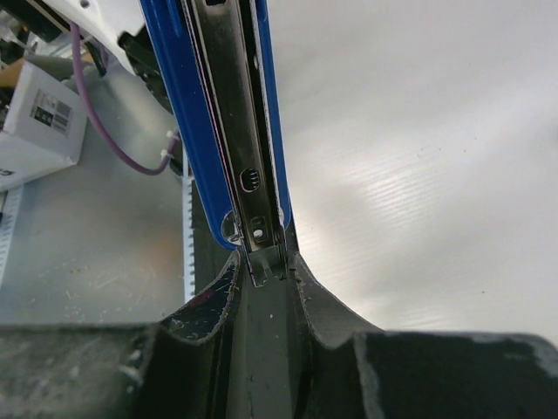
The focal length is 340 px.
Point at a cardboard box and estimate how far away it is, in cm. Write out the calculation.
Position in the image: (41, 135)
Edge pixels: (43, 57), (43, 175)
Apparent size = 175 - 57 = 118 px
Actual size ≈ 18.2 cm
Depth = focal length * actual size / apparent size = 340 * 18.2 / 118 = 52.4 cm
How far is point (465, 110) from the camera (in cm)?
29.6
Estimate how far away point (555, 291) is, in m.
0.224
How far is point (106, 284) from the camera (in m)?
0.405
